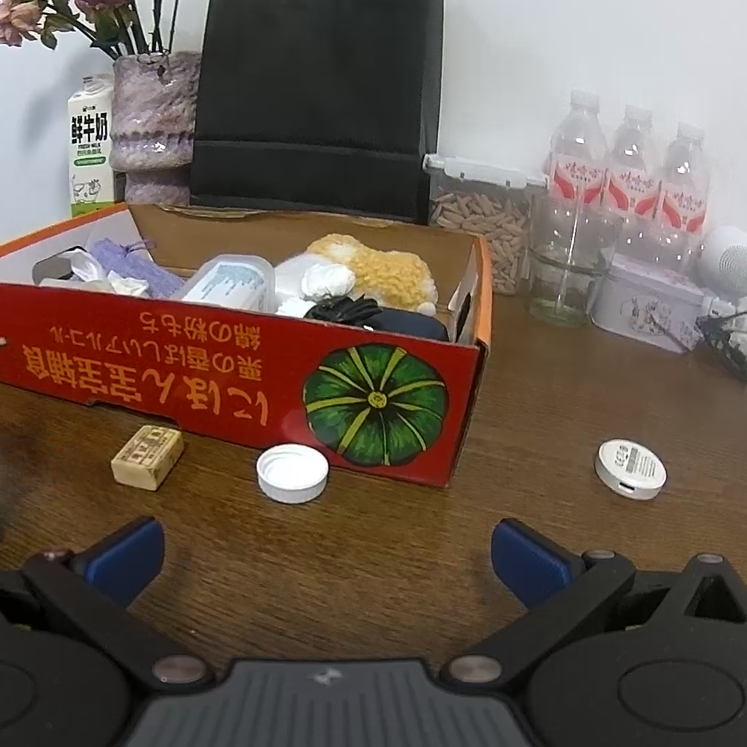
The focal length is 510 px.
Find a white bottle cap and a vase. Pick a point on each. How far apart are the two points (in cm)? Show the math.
White bottle cap: at (292, 471), depth ≈ 21.2 cm
Vase: at (155, 123), depth ≈ 49.3 cm
Difference across the image ≈ 39.8 cm
Depth difference = 49.3 − 21.2 = 28.1 cm
Total distance = √(difference across the image² + depth difference²) = √(39.8² + 28.1²) = 48.7 cm
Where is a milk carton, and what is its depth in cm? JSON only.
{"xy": [90, 150], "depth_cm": 56.2}
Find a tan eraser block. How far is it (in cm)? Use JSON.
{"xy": [148, 456], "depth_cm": 21.0}
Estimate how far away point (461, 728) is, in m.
0.045
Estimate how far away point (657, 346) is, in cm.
40.0
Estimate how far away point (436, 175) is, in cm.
43.5
